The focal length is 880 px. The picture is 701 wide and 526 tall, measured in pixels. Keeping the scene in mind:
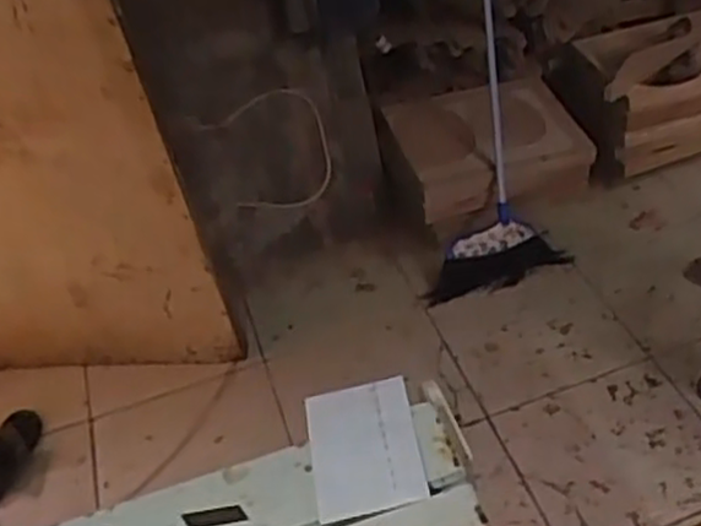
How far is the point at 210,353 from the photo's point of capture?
6.845 feet

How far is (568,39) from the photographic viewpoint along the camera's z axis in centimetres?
233.1

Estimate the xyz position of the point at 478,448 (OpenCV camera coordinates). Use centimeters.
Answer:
(25.6, 36.9, 171.4)

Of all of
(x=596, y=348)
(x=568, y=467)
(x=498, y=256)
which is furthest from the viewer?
(x=498, y=256)

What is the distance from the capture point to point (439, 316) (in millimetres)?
2028

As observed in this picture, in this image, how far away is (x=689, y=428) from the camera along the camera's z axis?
5.456 feet

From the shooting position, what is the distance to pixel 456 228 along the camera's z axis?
2.261 metres

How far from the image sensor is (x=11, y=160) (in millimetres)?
1783

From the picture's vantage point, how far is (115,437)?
194.9 cm

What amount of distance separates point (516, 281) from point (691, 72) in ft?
2.509

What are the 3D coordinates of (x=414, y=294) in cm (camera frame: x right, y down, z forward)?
(16.0, 7.8, 213.2)

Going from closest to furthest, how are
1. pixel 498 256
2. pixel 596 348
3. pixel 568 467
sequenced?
pixel 568 467
pixel 596 348
pixel 498 256

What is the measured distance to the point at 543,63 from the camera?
240.0cm

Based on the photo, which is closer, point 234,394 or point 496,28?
point 234,394

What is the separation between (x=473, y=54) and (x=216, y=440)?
4.083 ft

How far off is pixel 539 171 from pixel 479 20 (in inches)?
18.15

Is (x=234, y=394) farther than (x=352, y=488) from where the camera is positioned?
Yes

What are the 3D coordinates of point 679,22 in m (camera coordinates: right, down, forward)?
(0.892, -0.654, 2.310)

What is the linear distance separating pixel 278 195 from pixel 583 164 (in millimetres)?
783

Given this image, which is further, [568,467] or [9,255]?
[9,255]

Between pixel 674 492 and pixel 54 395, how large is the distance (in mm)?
1357

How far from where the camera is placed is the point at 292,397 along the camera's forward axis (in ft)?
6.561

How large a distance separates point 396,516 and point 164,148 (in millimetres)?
1163
